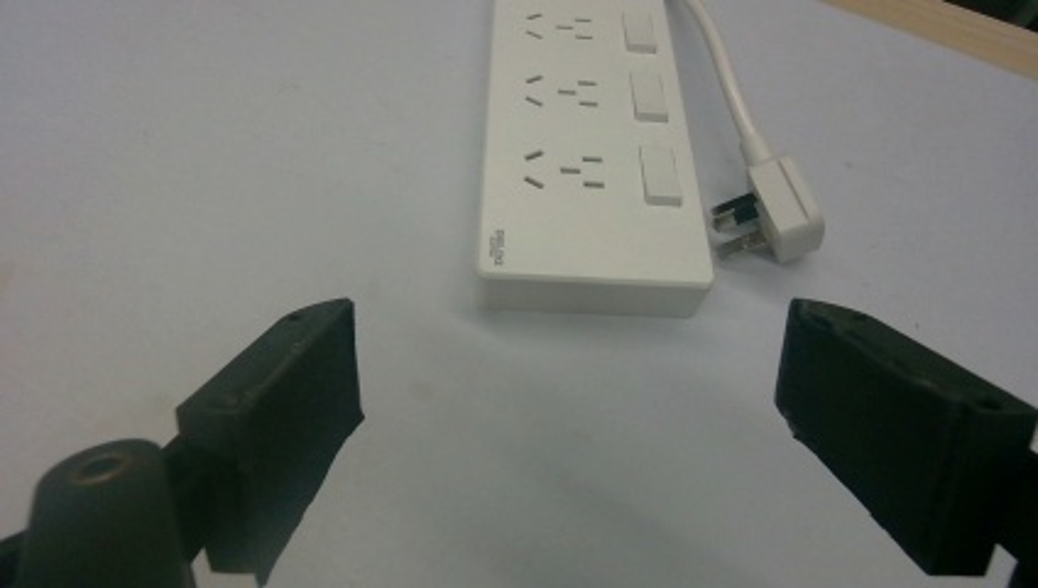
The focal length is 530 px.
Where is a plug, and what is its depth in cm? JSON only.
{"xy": [779, 207], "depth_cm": 19.9}
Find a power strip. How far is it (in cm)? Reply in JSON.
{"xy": [593, 226], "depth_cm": 19.7}
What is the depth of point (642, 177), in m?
0.21
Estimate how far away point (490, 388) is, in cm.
19.0
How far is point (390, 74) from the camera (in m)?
0.26
